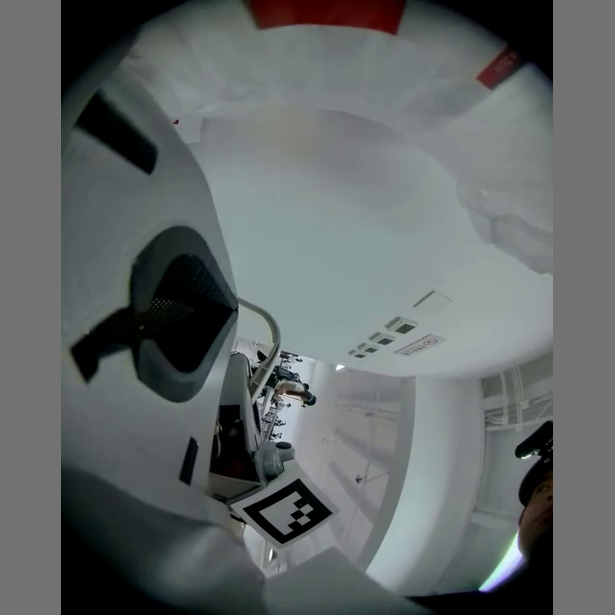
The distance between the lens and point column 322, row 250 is 32 cm.
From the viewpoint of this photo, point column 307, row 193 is 22 cm away.
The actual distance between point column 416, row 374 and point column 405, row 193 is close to 139 cm.
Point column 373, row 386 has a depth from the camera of 368 cm.
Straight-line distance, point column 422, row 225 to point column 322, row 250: 22 cm.
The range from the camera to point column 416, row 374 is 102 cm.
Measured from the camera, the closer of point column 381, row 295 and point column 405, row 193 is point column 405, row 193.
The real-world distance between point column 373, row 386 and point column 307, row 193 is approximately 466 cm.
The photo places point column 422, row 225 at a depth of 21 cm.
